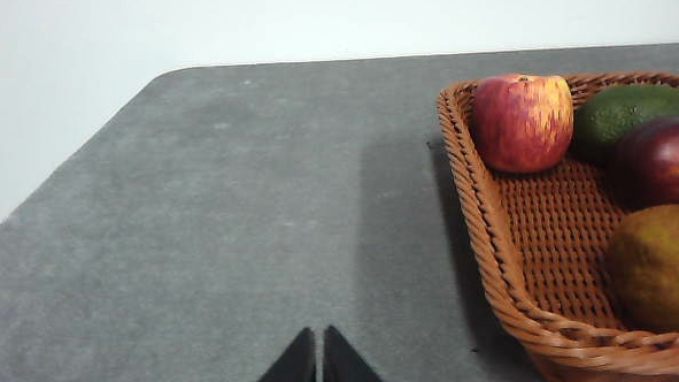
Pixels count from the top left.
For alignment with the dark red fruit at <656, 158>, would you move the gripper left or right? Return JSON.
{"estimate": "right"}
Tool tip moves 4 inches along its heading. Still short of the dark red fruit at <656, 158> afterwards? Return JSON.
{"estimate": true}
